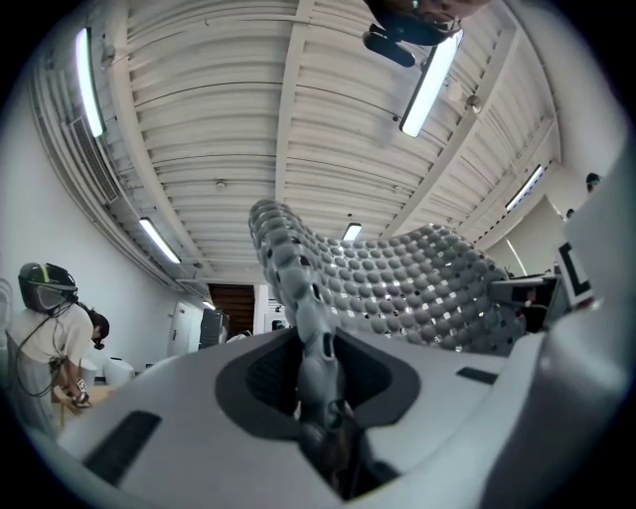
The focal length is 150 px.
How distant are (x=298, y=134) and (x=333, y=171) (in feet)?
1.875

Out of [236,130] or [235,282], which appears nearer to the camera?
[236,130]

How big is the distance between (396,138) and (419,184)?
83.1 cm

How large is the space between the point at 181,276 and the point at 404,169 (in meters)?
5.065

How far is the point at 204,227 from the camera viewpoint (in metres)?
2.080

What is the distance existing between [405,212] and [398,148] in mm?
1010

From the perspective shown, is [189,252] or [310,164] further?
[189,252]

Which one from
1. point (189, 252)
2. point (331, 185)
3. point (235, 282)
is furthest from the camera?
point (235, 282)

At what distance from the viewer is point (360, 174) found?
1.672 meters

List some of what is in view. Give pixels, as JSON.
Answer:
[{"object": "mat", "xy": [297, 289]}]

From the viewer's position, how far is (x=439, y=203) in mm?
2100

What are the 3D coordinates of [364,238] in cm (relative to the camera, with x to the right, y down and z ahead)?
(91.5, -31.4, 277.3)

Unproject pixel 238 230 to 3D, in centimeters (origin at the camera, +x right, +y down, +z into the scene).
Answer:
(-125.5, -39.7, 226.6)

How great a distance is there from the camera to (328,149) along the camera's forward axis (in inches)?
55.18

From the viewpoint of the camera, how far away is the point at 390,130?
122.0 centimetres

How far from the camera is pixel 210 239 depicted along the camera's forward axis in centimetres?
233.8

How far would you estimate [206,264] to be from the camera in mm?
2843

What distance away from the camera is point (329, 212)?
2158 mm
